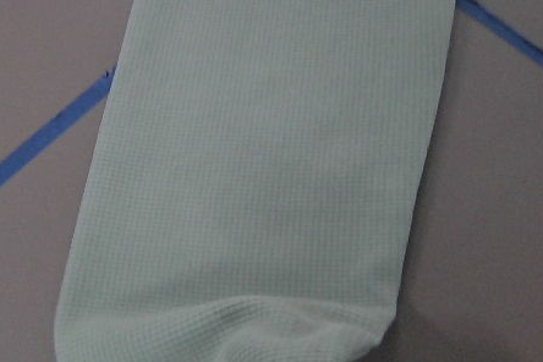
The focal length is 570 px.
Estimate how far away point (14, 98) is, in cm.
26.6
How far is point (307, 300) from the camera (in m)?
0.208
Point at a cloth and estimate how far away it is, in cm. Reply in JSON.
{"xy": [234, 272], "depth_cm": 21.7}
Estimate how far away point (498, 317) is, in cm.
19.8
